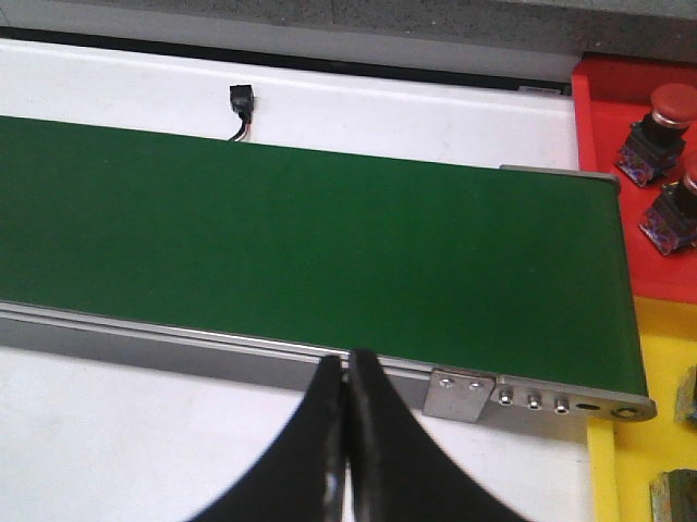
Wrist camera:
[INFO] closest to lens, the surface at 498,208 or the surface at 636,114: surface at 498,208
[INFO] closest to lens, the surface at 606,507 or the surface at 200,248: surface at 606,507
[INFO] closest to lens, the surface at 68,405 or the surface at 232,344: surface at 232,344
